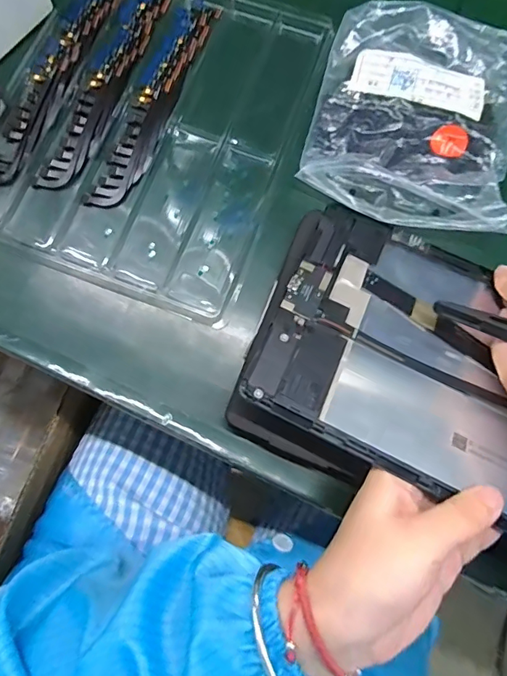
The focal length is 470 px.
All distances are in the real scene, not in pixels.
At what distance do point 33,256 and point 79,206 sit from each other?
48 mm

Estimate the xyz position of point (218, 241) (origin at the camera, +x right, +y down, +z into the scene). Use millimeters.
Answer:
(-25, -69, 324)

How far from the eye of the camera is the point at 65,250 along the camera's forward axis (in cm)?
31.5

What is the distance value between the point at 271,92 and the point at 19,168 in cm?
19.9

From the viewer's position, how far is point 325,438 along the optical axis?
251mm

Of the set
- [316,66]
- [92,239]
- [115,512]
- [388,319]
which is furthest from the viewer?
[115,512]

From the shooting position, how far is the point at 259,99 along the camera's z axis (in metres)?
0.347

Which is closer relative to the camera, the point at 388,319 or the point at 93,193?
the point at 388,319

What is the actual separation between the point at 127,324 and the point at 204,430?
8.7 cm

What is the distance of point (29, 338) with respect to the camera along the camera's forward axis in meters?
0.307

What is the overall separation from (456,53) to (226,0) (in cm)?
18.8

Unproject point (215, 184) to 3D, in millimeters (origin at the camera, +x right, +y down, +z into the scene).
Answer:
(-28, -112, 330)

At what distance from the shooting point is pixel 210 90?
0.344m

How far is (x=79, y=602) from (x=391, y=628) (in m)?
0.162

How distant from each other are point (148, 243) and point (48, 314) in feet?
0.277

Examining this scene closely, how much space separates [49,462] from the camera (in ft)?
1.594

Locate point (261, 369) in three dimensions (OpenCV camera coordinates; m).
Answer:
(0.004, 0.016, 0.254)

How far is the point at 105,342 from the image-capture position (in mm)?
310

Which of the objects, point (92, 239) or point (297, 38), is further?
point (297, 38)

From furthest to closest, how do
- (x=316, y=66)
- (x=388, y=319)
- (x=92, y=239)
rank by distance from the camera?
1. (x=316, y=66)
2. (x=92, y=239)
3. (x=388, y=319)

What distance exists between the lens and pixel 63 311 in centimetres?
31.1

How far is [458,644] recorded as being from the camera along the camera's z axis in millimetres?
1013

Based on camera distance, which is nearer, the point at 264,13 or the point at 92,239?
the point at 92,239
